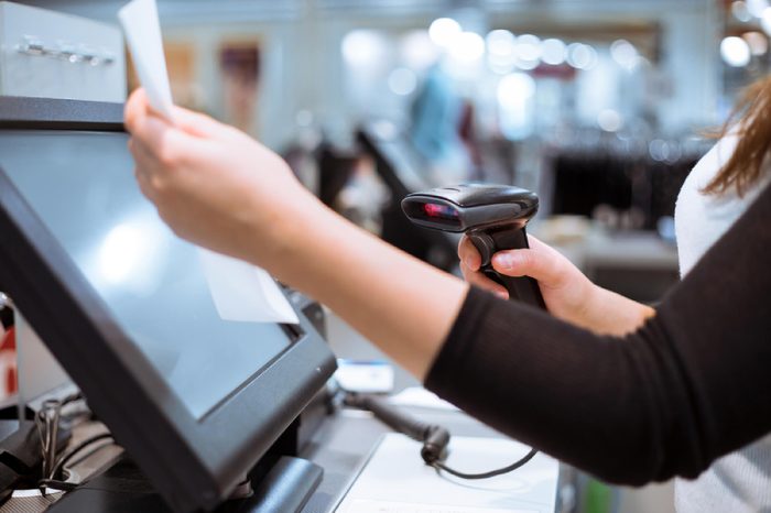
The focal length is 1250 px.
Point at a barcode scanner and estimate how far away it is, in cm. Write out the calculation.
Pixel: (482, 225)
Endpoints: (431, 189), (545, 304)
Span in the image = sqrt((545 - 431)^2 + (304 - 189)^2) = 162 px
Physical span: about 14.0 cm
Distance from the camera = focal length * physical span / span in the image = 1250 * 14.0 / 162 = 108.0 cm
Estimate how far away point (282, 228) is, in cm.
80.5
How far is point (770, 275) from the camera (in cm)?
81.8
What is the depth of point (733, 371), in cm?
81.7
